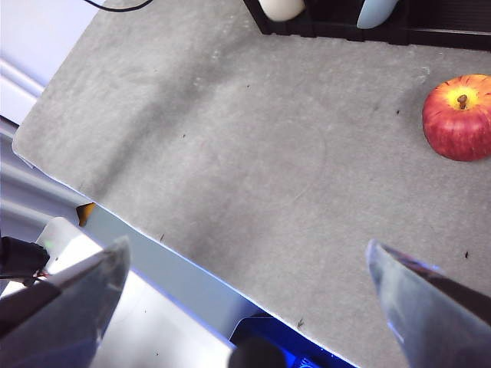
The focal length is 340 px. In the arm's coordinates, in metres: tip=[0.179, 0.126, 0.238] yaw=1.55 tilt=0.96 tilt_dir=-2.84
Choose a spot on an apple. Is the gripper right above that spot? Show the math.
Apple: at (457, 106)
Going straight down, the gripper lands at: (354, 327)
Offset right in the picture ≈ 0.121 m
Offset up in the picture ≈ 0.161 m
Picture right, in the arm's axes = (cos(yaw), sin(yaw)) = (cos(1.55), sin(1.55)) = (0.021, 1.000)
Picture up, in the arm's axes = (-sin(yaw), cos(yaw)) = (-1.000, 0.021)
Move = offset right * picture right + offset up * picture up = 0.121 * (0.021, 1.000) + 0.161 * (-1.000, 0.021) = (-0.158, 0.124) m
New position = tip + move = (0.179, 0.126) + (-0.158, 0.124) = (0.021, 0.250) m
Length of the move = sqrt((-0.158)^2 + 0.124^2) = 0.201 m
Lined up (within 0.02 m)? 0.201 >= 0.02, so no
